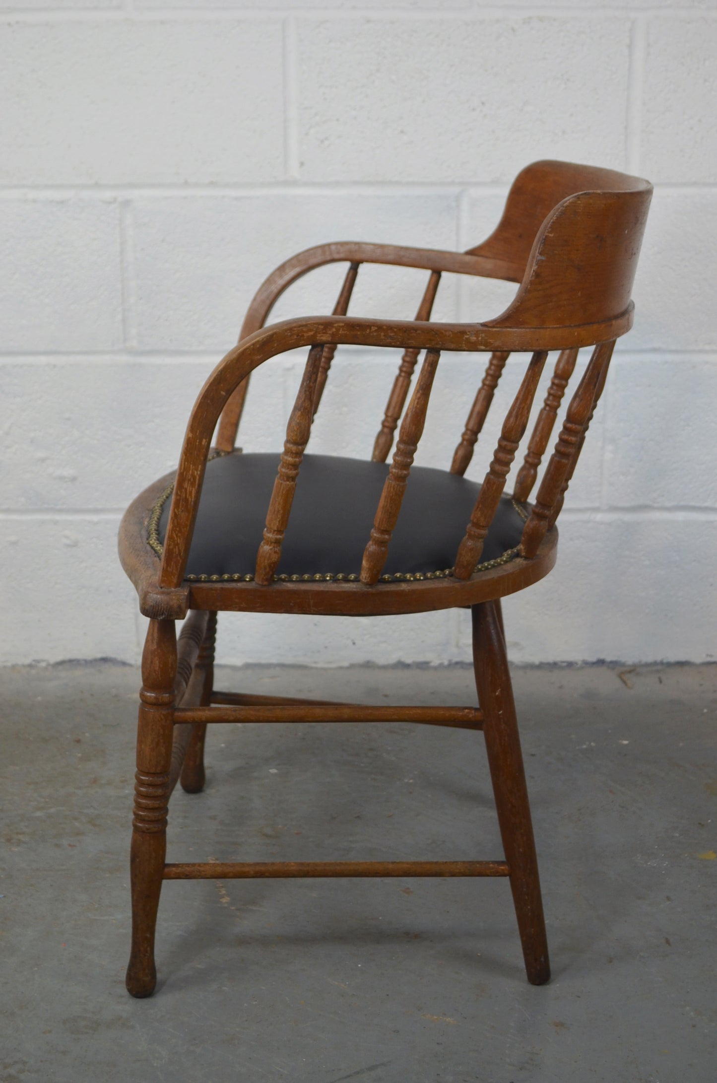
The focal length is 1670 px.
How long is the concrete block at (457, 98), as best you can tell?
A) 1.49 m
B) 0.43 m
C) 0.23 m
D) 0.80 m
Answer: B
